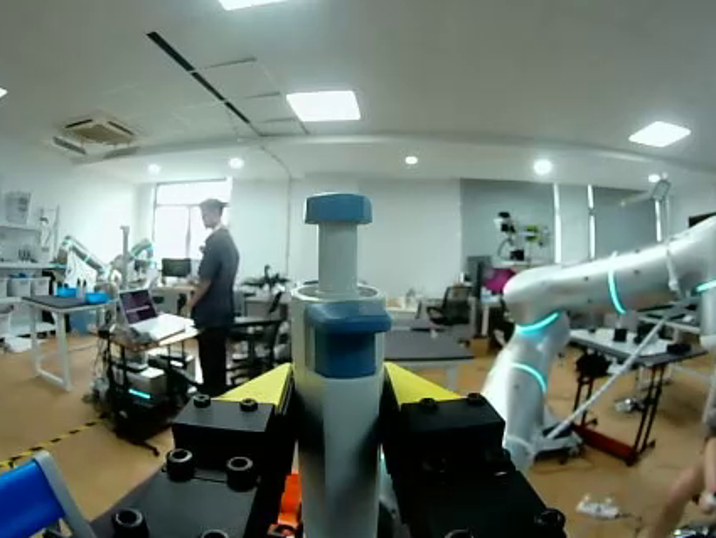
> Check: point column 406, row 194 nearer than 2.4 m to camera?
No.
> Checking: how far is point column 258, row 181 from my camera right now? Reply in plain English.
The camera sees point column 258, row 181 at a depth of 5.39 m.
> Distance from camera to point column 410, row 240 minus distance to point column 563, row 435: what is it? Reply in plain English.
The offset in depth of point column 410, row 240 relative to point column 563, row 435 is 3.33 m.
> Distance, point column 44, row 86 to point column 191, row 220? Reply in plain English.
The direct distance between point column 44, row 86 and point column 191, row 220 works out to 3.70 m.
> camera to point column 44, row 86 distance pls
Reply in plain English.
The image puts point column 44, row 86 at a depth of 1.88 m.
